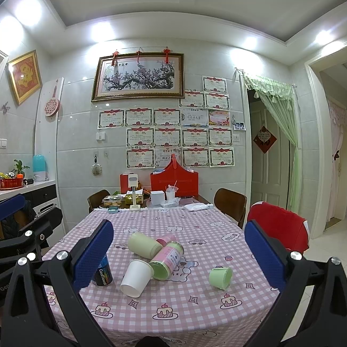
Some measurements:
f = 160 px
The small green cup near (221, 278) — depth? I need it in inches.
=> I'd estimate 13.1 in.
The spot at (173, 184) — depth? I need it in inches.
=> I'd estimate 55.9 in.
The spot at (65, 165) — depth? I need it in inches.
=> I'd estimate 59.5 in.
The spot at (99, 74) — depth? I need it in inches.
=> I'd estimate 57.1 in.
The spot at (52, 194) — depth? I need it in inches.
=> I'd estimate 55.3 in.
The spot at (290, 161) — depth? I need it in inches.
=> I'd estimate 75.6 in.
